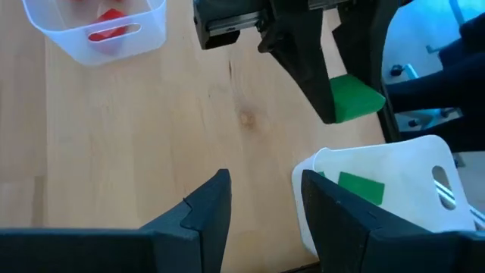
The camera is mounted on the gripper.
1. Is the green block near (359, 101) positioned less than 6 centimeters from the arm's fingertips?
no
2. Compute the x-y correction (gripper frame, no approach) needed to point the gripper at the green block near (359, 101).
7.0 centimeters right; 2.1 centimeters up
